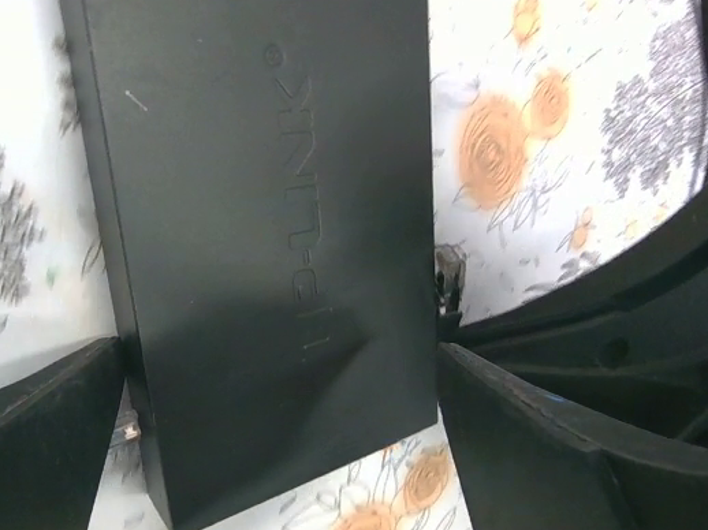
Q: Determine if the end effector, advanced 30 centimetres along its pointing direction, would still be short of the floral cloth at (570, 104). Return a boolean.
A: false
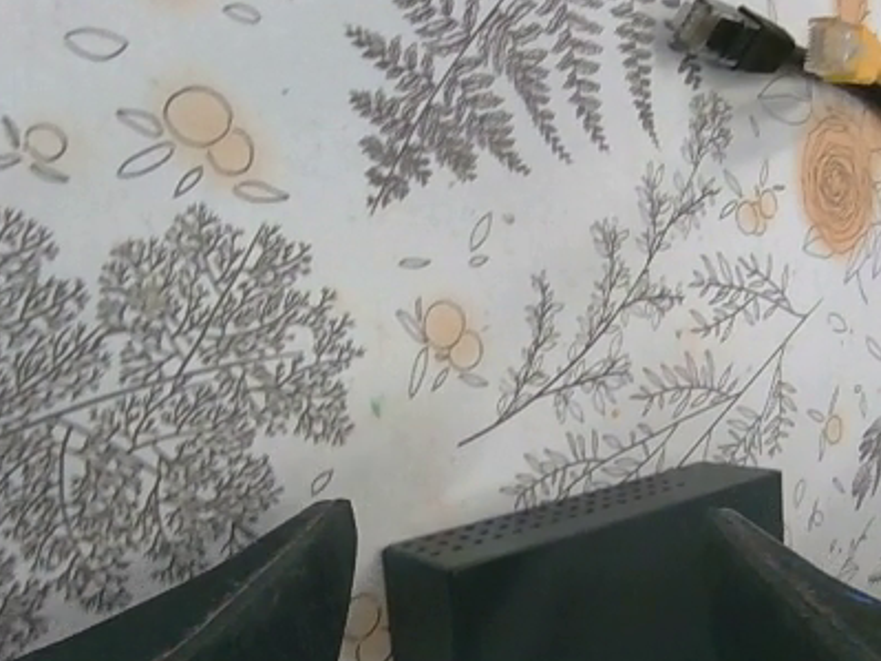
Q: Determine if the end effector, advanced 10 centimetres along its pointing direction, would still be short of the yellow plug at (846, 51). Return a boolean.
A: true
